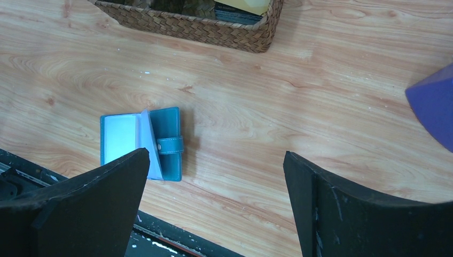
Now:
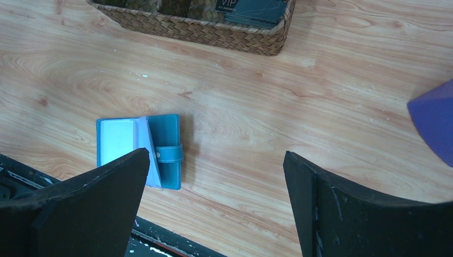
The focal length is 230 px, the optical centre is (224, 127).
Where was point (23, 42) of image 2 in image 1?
[33, 45]
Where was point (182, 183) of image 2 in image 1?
[184, 176]
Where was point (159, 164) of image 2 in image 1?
[160, 156]
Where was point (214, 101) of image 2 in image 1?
[214, 95]
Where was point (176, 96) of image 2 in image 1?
[176, 91]
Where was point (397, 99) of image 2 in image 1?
[394, 87]
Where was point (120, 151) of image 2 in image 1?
[123, 146]
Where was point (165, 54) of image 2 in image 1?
[166, 51]
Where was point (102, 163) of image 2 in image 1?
[105, 158]
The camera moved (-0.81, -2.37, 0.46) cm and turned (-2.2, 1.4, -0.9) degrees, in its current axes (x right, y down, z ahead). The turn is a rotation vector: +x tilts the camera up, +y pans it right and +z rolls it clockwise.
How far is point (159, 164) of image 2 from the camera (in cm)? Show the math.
In image 1: (160, 156)
Lens distortion: small
Without the rotation = (160, 156) rotated by (2.2, -1.4, 0.9) degrees = (154, 146)
Parallax in y = 146 - 164 = -18 px
Pixels from centre = 146 - 127 = 19 px
Depth = (focal length × move down - pixels from centre × move ahead) / parallax = (230 × (-2.37) - 19 × 0.46) / (-18) = (-545.1 - 8.74) / (-18) = -553.84 / (-18) = 30.8 cm
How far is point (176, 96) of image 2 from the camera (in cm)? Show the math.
In image 1: (176, 91)
Lens distortion: small
Without the rotation = (176, 91) rotated by (2.2, -1.4, 0.9) degrees = (170, 81)
Parallax in y = 81 - 96 = -15 px
Pixels from centre = 81 - 127 = -46 px
Depth = (focal length × move down - pixels from centre × move ahead) / parallax = (230 × (-2.37) - (-46) × 0.46) / (-15) = (-545.1 - (-21.16)) / (-15) = -523.94 / (-15) = 34.9 cm
